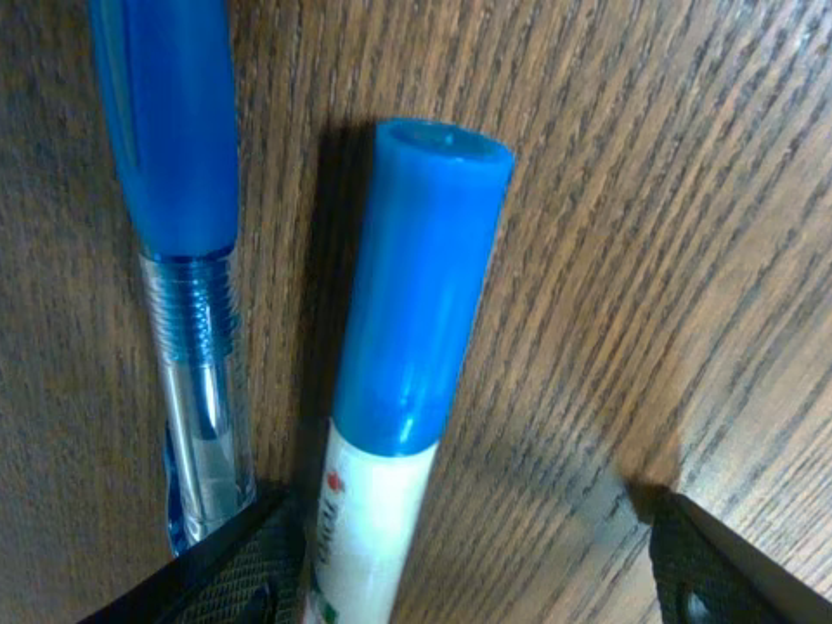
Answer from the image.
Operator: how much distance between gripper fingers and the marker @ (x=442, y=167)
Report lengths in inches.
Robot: It measures 2.5 in.
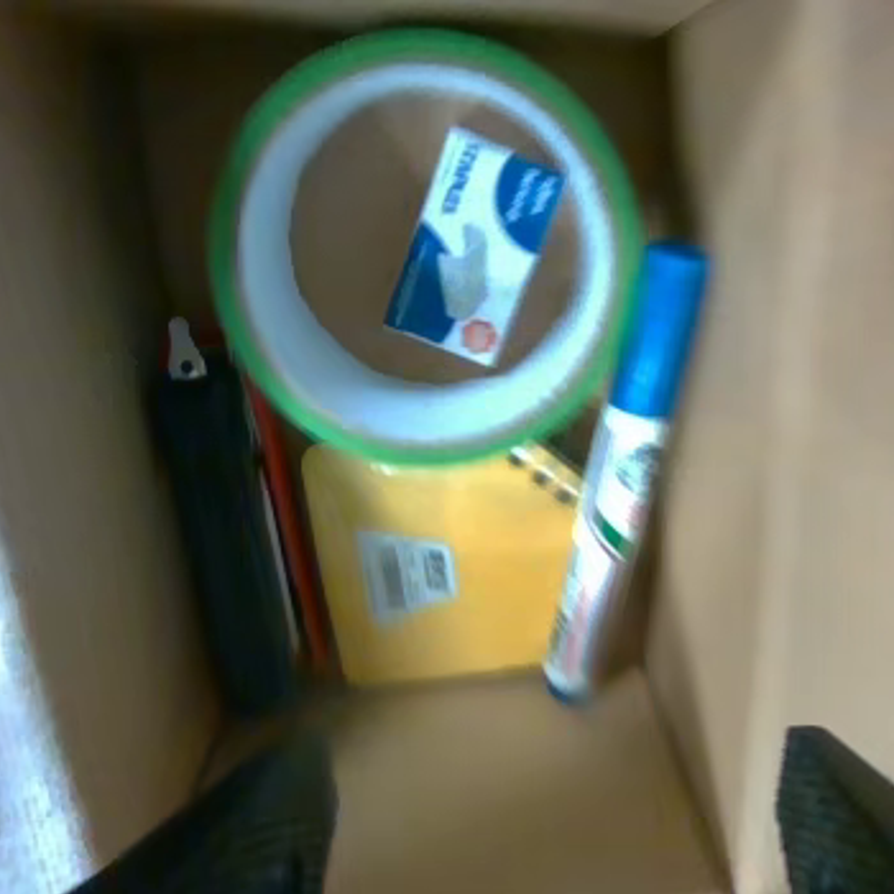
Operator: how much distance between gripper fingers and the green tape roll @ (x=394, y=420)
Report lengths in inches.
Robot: It measures 4.6 in.
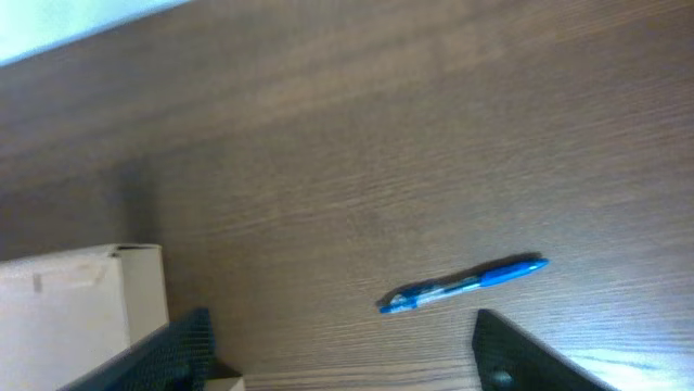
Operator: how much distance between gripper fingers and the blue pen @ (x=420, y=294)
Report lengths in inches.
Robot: It measures 8.9 in.
